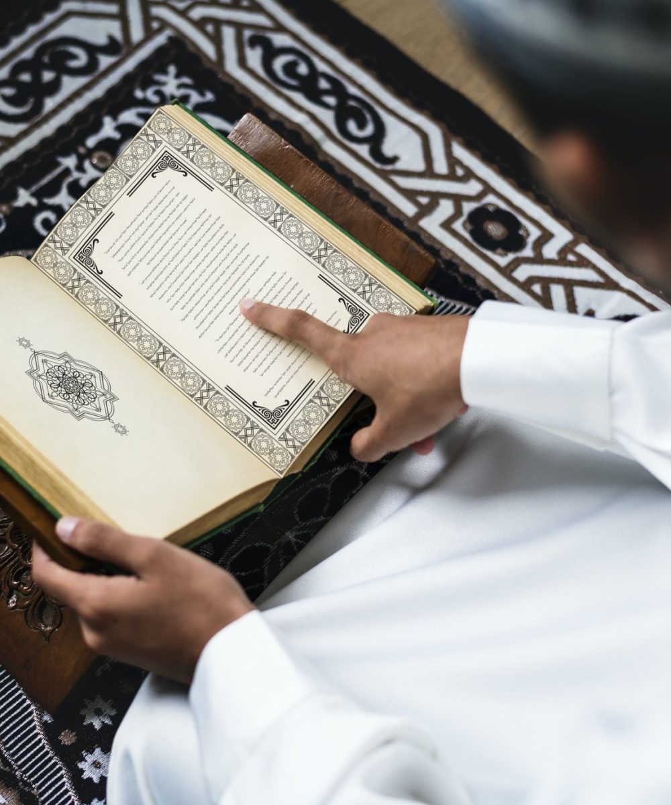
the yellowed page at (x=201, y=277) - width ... 154 mm
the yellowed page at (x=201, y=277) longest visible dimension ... 230 mm
